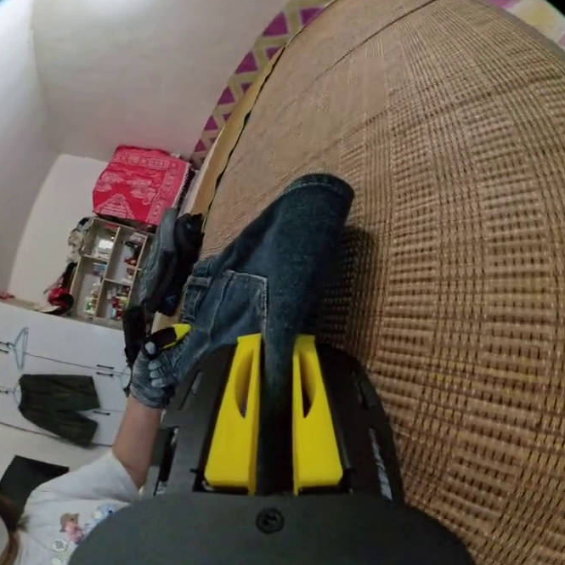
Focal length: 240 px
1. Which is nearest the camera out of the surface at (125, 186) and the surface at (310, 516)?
The surface at (310, 516) is closer to the camera.
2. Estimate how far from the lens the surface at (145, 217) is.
Its depth is about 2.12 m.
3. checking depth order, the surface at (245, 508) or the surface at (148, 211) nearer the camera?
The closer one is the surface at (245, 508).
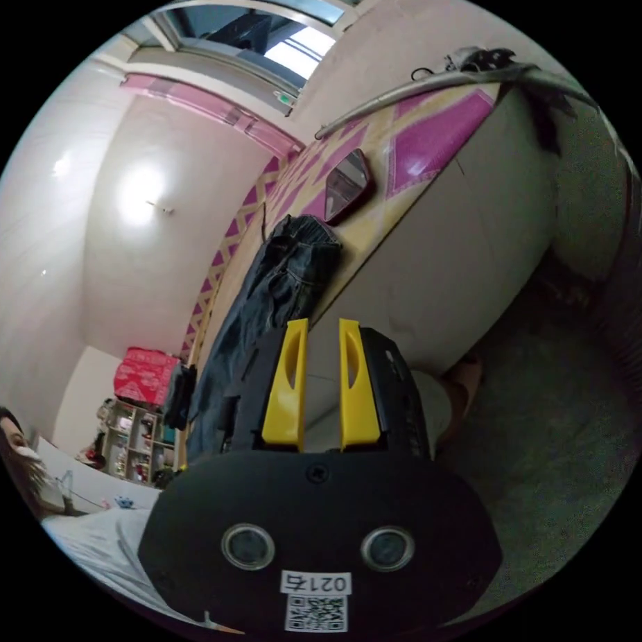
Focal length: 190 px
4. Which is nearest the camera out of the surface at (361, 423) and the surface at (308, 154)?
The surface at (361, 423) is closer to the camera.
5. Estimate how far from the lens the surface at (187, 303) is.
Its depth is about 1.97 m.
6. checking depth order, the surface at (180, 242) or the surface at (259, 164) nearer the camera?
The closer one is the surface at (259, 164).
